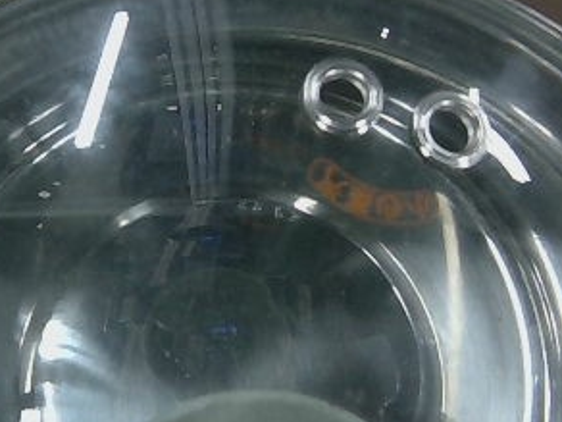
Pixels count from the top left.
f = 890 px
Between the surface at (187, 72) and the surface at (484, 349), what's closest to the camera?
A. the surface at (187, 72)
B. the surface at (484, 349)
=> A.
